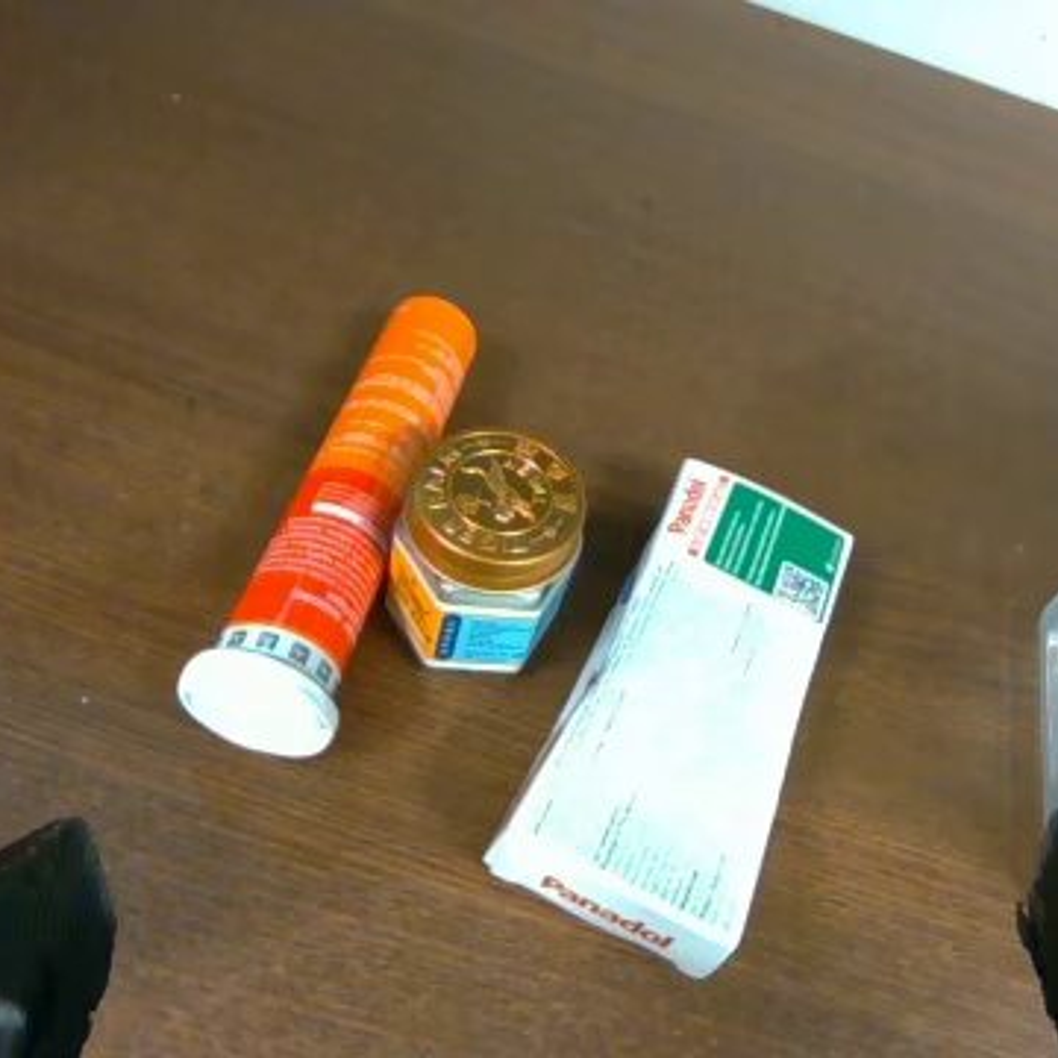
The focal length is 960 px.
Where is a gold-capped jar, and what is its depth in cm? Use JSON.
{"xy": [489, 539], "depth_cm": 20.4}
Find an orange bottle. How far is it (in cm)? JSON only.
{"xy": [260, 680], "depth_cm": 19.7}
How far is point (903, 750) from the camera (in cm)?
25.5
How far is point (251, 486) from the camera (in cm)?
26.1
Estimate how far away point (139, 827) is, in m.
0.201
